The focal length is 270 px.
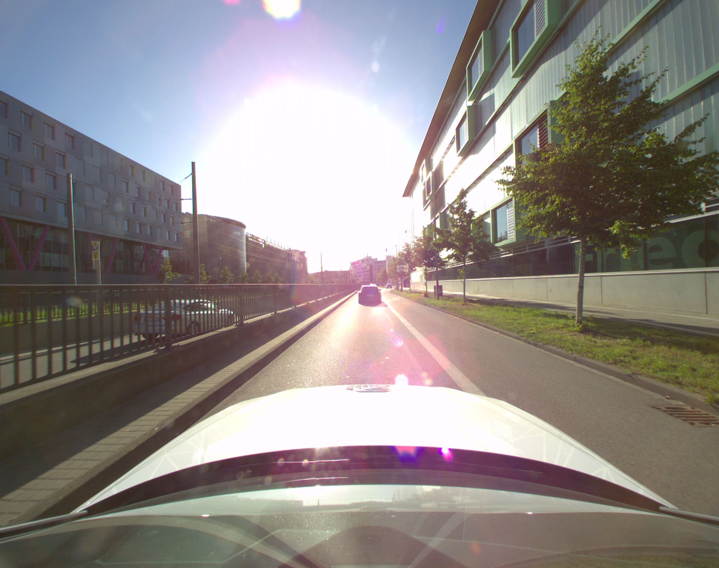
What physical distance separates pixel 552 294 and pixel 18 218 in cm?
6183

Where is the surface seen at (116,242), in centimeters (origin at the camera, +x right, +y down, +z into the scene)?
(-4663, -746, 5050)

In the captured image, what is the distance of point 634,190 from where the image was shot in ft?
18.7

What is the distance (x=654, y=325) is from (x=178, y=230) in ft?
269

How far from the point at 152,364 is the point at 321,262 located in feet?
213

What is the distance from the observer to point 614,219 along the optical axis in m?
6.18

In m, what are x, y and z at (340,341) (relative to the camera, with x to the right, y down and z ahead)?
(-0.67, 1.59, 7.33)

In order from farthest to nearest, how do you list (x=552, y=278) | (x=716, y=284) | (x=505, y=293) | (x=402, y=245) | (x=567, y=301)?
(x=402, y=245) > (x=505, y=293) > (x=552, y=278) > (x=567, y=301) > (x=716, y=284)

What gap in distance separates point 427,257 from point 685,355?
21941 mm

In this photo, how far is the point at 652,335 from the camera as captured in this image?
645 cm

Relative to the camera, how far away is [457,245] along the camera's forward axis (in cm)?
1611

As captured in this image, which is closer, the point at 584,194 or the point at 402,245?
the point at 584,194

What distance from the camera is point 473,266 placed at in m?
41.5

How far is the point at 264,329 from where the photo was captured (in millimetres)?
7666

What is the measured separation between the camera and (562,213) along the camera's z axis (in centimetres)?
739

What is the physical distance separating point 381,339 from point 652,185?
6828mm

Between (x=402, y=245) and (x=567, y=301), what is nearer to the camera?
(x=567, y=301)

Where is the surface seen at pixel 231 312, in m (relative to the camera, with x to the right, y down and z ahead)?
(-3.04, 0.69, 6.17)

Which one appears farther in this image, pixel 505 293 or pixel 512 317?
pixel 505 293

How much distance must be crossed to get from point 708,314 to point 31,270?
64.4 meters

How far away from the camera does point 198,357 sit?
4.69 meters

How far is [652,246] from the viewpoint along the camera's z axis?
14263 mm

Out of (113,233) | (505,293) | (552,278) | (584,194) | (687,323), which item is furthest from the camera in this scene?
(113,233)
